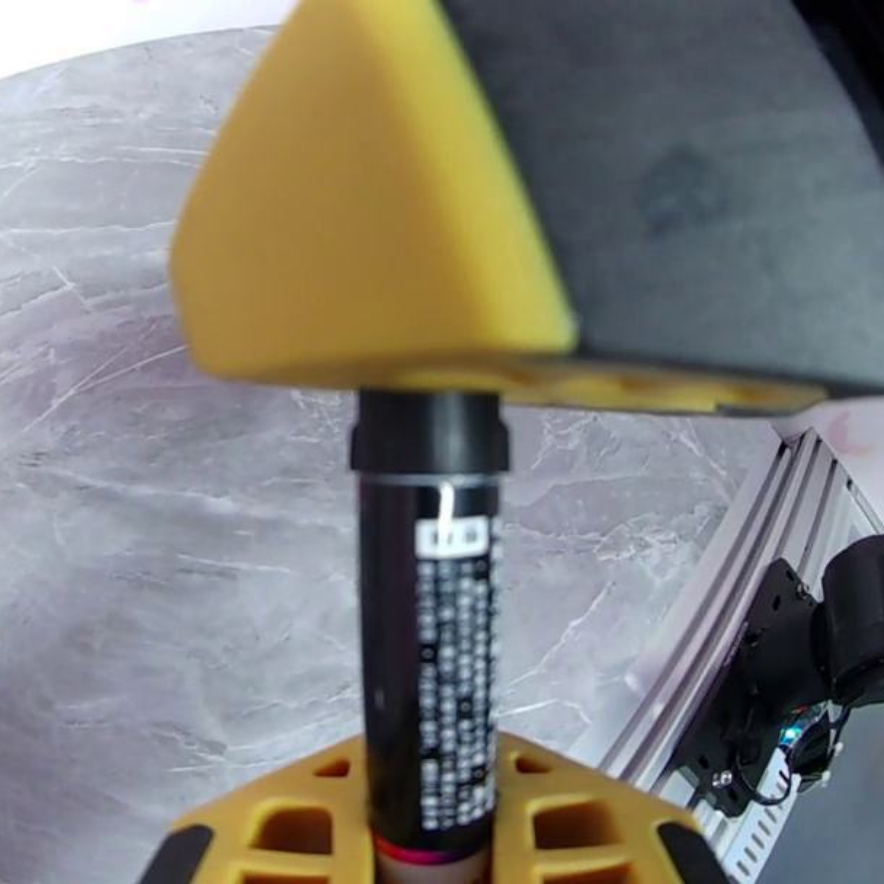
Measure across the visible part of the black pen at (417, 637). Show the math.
Physical size ≈ 1.3 cm
Endpoints: (361, 637), (493, 637)
Size in the image = 493 - 361 = 132 px
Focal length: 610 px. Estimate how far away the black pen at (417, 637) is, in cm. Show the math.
Distance = focal length * physical size / size in the image = 610 * 1.3 / 132 = 6.0 cm
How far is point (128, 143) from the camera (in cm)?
37.1
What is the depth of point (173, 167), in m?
0.38
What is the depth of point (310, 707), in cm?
24.4
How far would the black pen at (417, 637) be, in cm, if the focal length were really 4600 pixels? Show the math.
Distance = focal length * physical size / size in the image = 4600 * 1.3 / 132 = 45.3 cm
